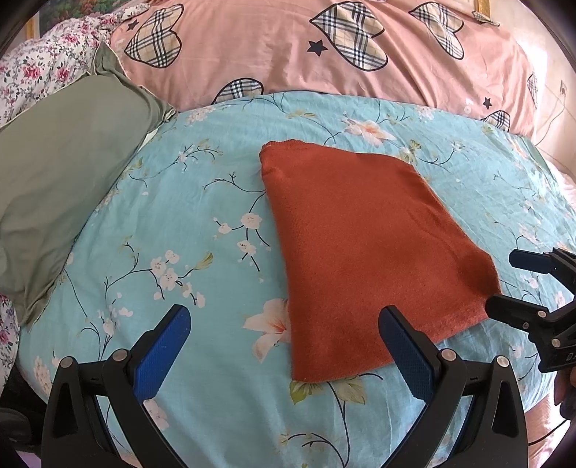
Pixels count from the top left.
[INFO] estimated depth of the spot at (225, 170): 36.1 centimetres
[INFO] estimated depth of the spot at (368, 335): 16.6 centimetres
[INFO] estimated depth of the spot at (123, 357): 5.8 centimetres
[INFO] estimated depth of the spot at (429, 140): 39.9 centimetres
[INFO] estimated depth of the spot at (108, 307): 20.2 centimetres
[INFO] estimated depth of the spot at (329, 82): 46.2 centimetres
